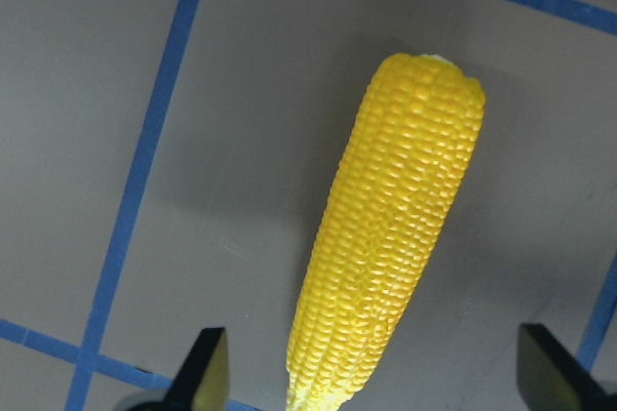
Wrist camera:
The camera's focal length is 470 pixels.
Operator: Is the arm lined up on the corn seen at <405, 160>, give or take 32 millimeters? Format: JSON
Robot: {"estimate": false}
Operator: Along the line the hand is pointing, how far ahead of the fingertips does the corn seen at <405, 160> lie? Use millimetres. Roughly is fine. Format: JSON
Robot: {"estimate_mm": 32}
